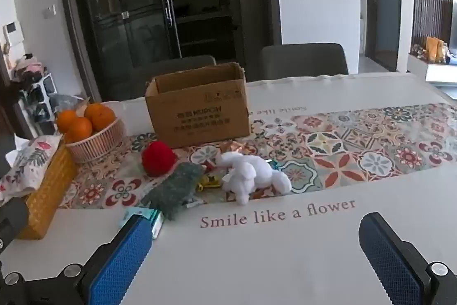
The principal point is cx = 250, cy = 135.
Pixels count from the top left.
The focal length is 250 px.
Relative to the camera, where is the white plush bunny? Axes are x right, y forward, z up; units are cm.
(-0.8, 43.5, -5.4)
